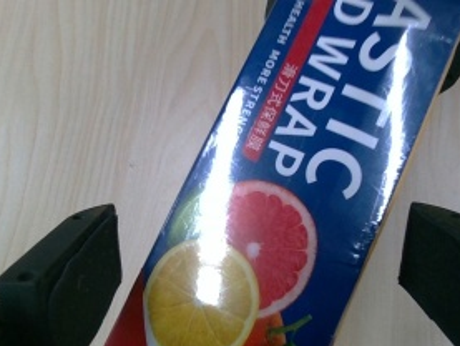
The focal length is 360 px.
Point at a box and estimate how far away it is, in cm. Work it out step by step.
Position in the image: (230, 320)
Endpoints: (196, 161), (373, 244)
Size in pixels = √((373 - 196)² + (244 - 161)²) = 195 px
Physical size ≈ 5.0 cm
Distance = focal length · physical size / size in pixels = 360 · 5.0 / 195 = 9.2 cm
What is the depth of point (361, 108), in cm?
9.4
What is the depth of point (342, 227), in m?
0.090
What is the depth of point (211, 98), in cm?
24.8
